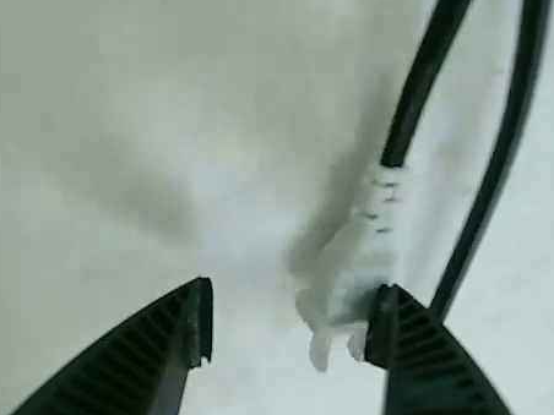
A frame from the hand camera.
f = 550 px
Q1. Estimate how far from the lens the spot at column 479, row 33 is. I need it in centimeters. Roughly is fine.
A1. It's roughly 10cm from the lens.

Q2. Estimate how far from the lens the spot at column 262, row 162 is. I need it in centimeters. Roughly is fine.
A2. It's roughly 12cm from the lens.

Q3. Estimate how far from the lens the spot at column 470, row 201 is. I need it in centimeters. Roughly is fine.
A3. It's roughly 12cm from the lens.

